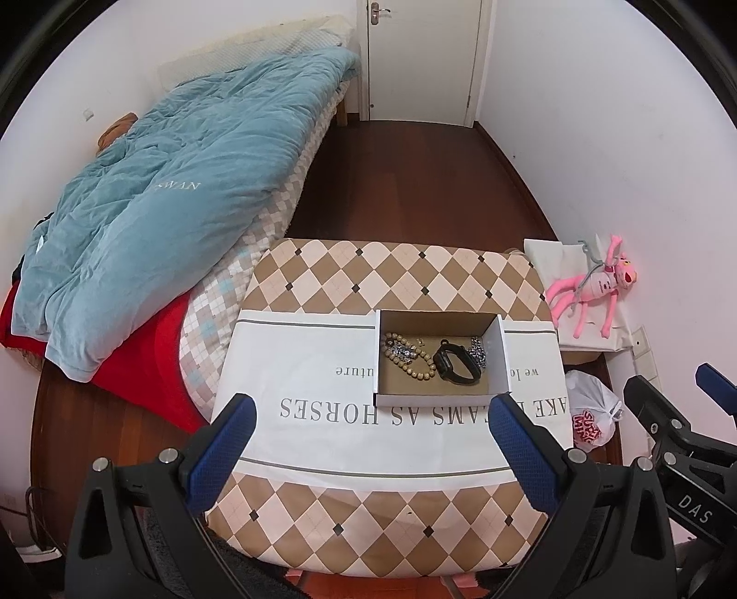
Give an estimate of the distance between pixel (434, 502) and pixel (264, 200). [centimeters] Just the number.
64.0

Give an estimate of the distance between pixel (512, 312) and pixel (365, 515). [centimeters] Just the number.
41.0

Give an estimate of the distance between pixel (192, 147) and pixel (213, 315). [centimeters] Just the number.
67.3

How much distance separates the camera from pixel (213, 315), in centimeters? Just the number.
43.7

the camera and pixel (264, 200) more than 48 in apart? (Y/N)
N

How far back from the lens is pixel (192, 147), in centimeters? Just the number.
67.4

